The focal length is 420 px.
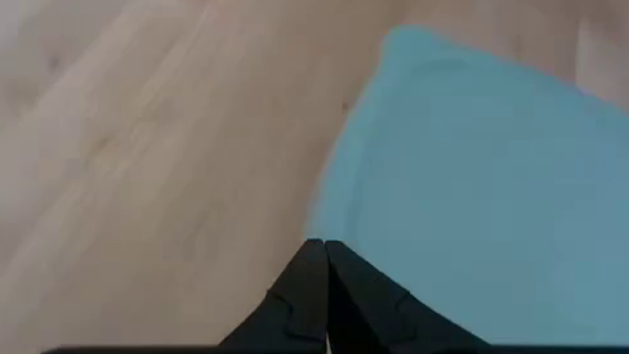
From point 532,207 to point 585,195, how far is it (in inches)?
1.65

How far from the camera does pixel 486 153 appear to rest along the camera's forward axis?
0.269 metres

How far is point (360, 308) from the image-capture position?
0.070 metres

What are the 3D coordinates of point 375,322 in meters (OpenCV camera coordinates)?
(0.009, 0.023, 0.065)

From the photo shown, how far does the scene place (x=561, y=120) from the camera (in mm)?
295

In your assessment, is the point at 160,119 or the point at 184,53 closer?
the point at 160,119

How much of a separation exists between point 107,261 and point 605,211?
0.952 ft

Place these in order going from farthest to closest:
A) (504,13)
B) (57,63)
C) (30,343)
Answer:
(504,13), (57,63), (30,343)

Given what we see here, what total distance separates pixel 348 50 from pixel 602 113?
186 millimetres

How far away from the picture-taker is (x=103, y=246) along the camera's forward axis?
19.6 centimetres

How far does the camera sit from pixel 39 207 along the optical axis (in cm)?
19.8

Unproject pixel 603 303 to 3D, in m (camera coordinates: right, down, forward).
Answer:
(0.161, 0.071, 0.239)

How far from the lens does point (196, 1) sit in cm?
28.4

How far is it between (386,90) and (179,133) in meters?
0.135

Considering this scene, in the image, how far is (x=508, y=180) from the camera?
26.2 cm

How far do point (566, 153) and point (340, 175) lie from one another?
156 mm

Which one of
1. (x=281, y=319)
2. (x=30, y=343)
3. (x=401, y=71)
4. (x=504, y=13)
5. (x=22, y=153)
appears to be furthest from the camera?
(x=504, y=13)

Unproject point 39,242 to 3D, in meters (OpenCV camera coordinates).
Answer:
(-0.132, 0.031, 0.190)

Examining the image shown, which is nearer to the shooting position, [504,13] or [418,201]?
[418,201]

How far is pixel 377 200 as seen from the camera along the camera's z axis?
0.238m

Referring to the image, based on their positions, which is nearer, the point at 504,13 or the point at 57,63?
the point at 57,63

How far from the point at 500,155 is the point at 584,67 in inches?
5.22

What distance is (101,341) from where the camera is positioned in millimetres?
177
